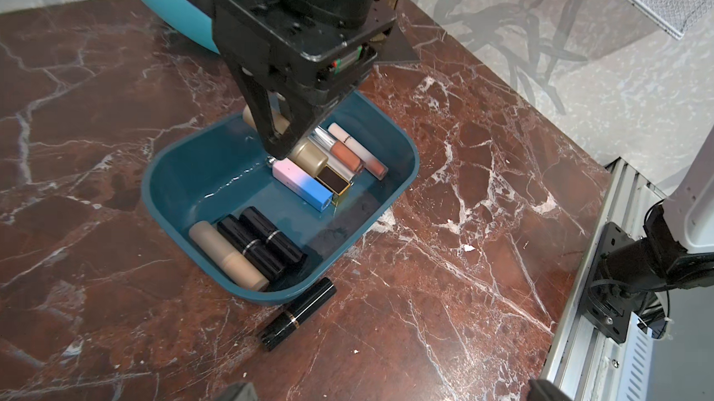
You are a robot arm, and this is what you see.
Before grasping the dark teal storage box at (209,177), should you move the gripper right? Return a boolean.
False

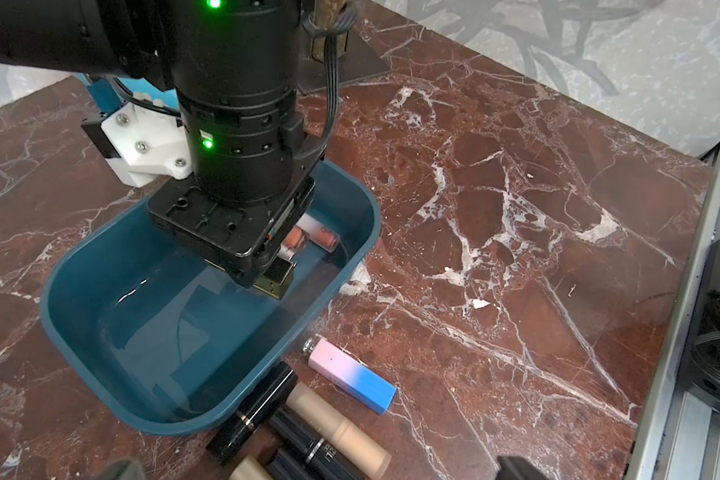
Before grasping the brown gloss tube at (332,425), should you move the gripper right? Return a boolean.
True

